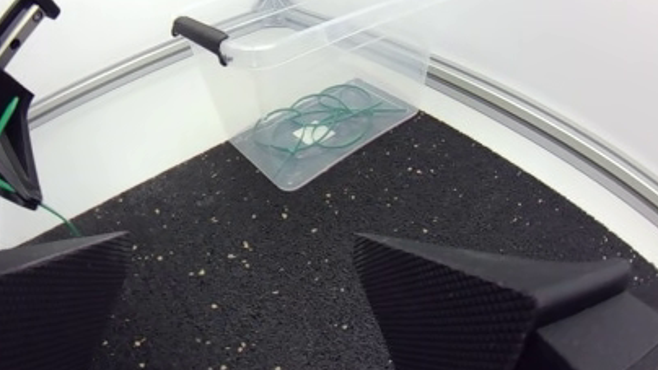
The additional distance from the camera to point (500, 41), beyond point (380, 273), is 378 millimeters.
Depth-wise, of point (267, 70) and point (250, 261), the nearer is point (267, 70).
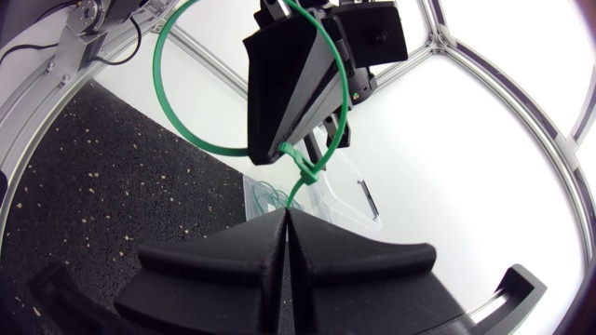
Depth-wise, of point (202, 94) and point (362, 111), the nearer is point (202, 94).
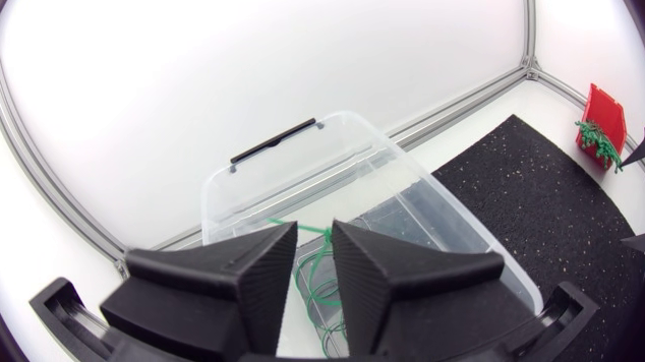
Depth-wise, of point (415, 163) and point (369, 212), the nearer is point (415, 163).
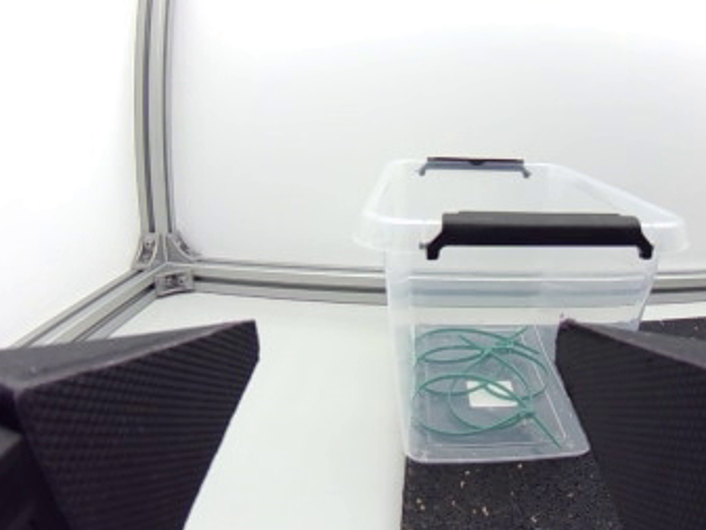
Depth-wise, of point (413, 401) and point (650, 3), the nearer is point (413, 401).
